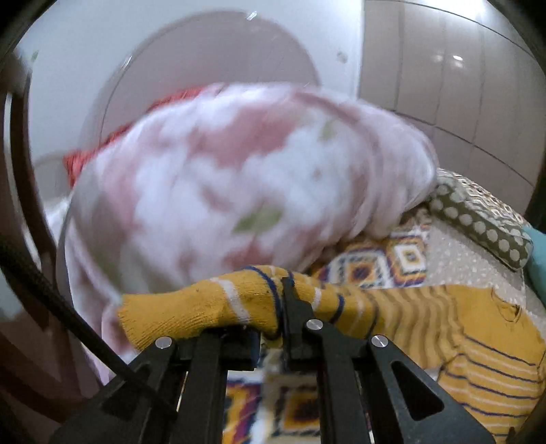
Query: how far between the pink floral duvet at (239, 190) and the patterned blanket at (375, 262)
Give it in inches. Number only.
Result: 11.2
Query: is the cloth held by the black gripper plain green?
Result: no, it's mustard yellow with stripes.
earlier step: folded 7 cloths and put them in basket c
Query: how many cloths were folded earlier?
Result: 7 cloths
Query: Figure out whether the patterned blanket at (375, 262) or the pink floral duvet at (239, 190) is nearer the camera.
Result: pink floral duvet
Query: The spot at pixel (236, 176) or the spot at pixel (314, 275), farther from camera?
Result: spot at pixel (314, 275)
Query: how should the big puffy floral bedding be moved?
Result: grab a good fold of it and lift slowly so it doesn't snag or drag other things along.
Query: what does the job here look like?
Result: it looks like bedding and cloths are being picked up and sorted or tidied.
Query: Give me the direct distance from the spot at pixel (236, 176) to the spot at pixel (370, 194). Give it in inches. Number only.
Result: 8.0
